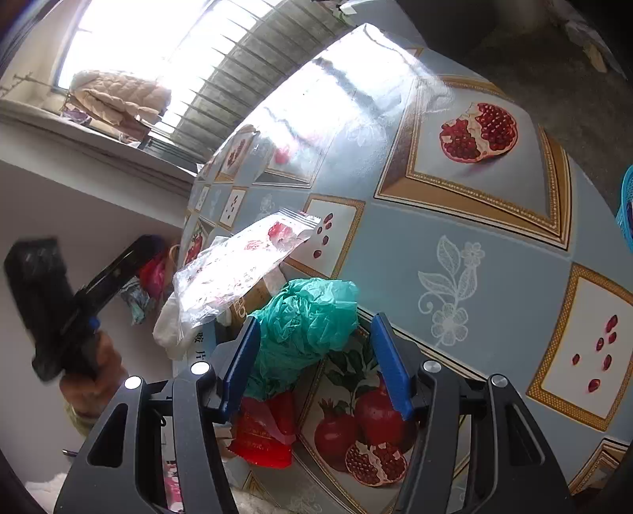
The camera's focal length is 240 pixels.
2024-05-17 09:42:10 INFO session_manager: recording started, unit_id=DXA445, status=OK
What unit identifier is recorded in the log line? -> The unit identifier recorded is DXA445.
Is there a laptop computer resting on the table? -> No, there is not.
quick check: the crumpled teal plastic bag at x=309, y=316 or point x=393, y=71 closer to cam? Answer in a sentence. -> Between the crumpled teal plastic bag at x=309, y=316 and point x=393, y=71, the one closer to the camera is the crumpled teal plastic bag at x=309, y=316.
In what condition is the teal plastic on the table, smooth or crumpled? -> The teal plastic is crumpled.
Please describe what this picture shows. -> A wide-angle view from a gripper shows its two jaws near a table with a fruit-patterned covering, on which lie plastic bags and other small items, while a hand holds a black device at the left beneath a barred window.
